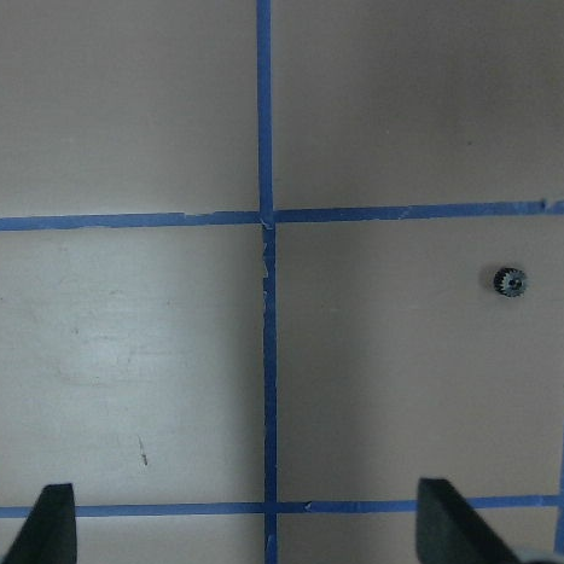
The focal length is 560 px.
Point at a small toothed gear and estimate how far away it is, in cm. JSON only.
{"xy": [511, 283], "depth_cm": 43.0}
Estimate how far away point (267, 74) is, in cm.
41.0
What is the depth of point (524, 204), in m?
0.422
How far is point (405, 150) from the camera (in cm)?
41.7
